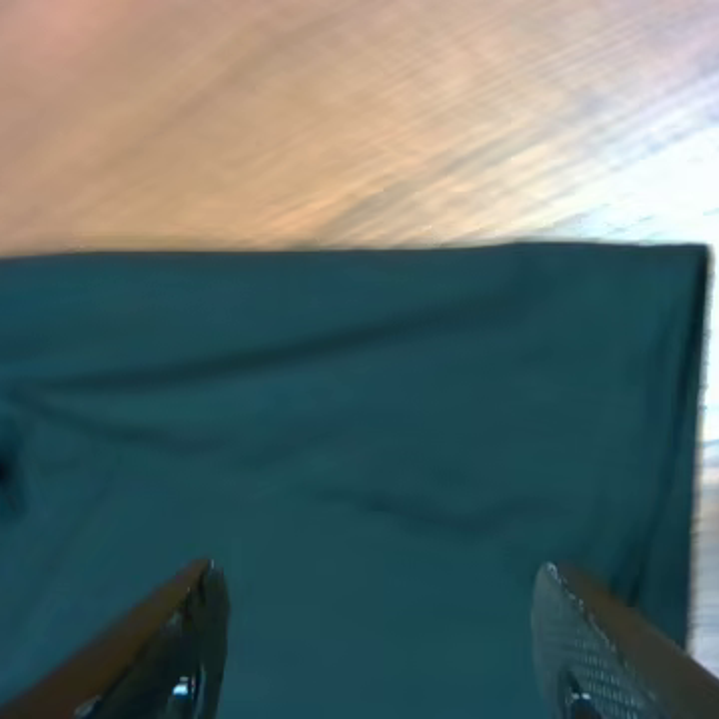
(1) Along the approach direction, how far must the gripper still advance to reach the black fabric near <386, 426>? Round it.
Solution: Still 18 cm.
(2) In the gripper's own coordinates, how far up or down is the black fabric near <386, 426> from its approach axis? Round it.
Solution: It's 8 cm down in the gripper's frame.
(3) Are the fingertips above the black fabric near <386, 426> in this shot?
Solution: No.
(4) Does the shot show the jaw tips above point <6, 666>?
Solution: Yes.
